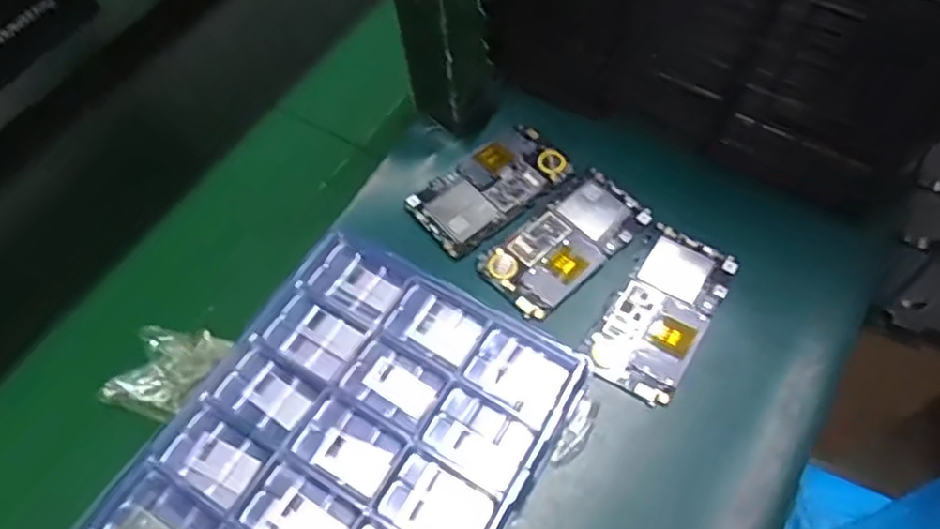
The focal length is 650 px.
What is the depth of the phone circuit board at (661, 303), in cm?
44.5
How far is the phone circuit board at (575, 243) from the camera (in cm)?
47.9
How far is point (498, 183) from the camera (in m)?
0.50
